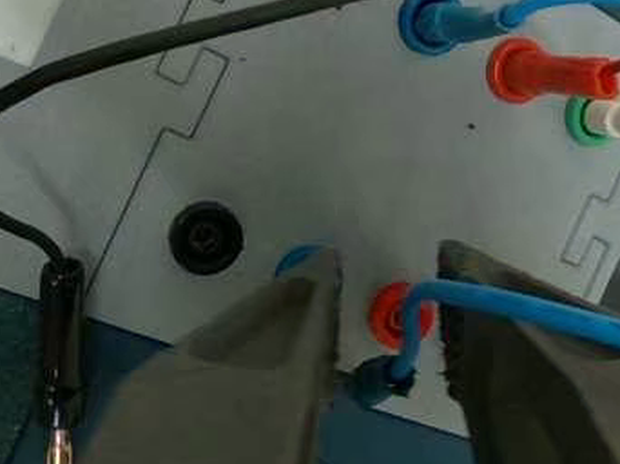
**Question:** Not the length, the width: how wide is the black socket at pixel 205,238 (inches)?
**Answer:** Roughly 0.5 in

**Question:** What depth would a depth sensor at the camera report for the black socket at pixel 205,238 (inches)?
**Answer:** Roughly 5.8 in

